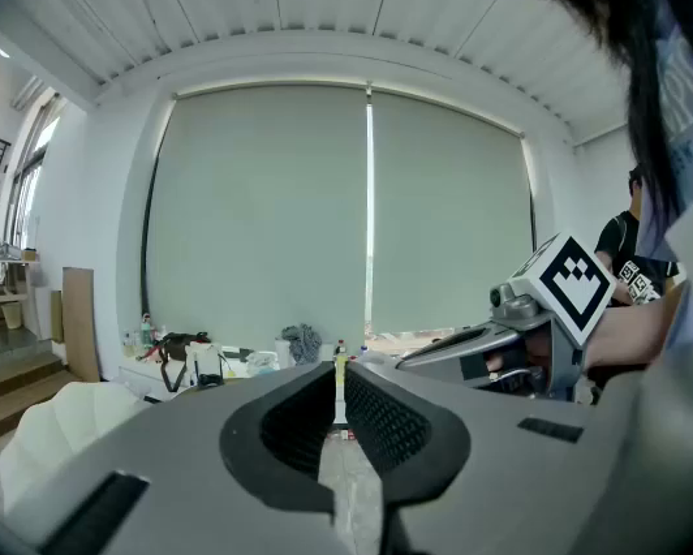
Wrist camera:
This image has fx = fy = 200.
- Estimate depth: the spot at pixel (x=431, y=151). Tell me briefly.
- That's 4.3 feet.
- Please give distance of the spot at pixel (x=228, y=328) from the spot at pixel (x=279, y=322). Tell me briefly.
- Looks like 1.2 feet.
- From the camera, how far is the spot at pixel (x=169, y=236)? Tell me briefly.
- 3.7 feet, roughly.
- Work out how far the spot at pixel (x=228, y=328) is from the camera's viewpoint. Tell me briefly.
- I'd estimate 4.0 feet.
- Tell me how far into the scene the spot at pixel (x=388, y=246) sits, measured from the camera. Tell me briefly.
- 4.3 feet or so.
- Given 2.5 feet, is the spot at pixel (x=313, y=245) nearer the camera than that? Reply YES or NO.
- NO.
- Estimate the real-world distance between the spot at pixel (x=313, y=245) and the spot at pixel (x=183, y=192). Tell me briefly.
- Roughly 3.5 feet.
